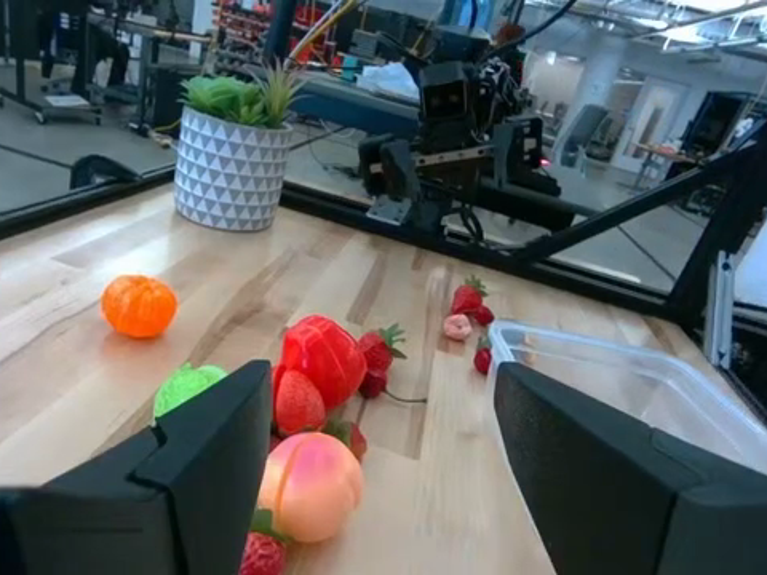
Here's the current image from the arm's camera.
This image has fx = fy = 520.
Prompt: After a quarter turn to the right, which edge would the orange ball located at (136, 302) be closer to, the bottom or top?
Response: top

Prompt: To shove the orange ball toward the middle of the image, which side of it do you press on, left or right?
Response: left

